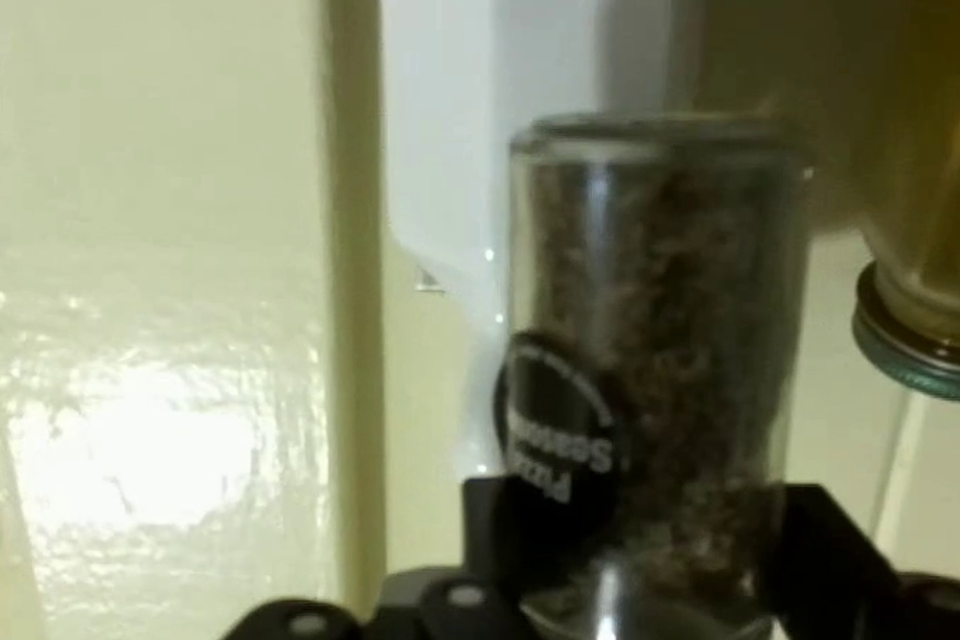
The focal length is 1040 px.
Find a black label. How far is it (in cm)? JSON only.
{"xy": [558, 416], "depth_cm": 14.0}
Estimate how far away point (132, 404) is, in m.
0.251
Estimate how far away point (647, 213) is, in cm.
12.6
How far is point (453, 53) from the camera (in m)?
0.175
